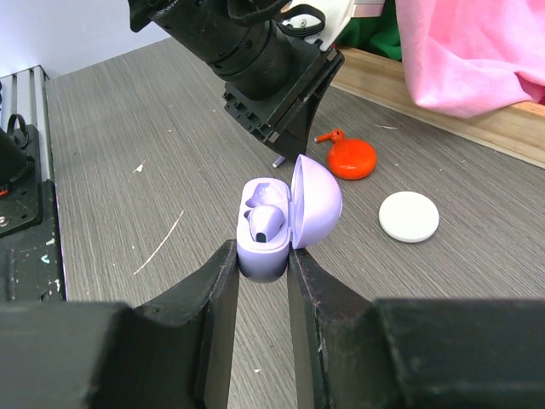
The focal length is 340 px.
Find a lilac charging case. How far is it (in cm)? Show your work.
Pixel: (311, 206)
Edge pixels: (237, 252), (329, 172)
Size in the image = sqrt((329 - 237)**2 + (252 - 172)**2) = 122 px
True size ~ 4.6 cm
Distance from the camera = focal length * true size / size in the image = 340 * 4.6 / 122 = 12.8 cm
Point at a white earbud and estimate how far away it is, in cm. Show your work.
Pixel: (266, 217)
Edge pixels: (263, 204), (270, 240)
Size in the image = sqrt((270 - 263)**2 + (240 - 204)**2) = 37 px
True size ~ 1.4 cm
Distance from the camera = focal length * true size / size in the image = 340 * 1.4 / 37 = 12.9 cm
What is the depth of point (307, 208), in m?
0.116
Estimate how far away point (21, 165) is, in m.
0.392
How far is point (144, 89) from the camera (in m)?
0.510
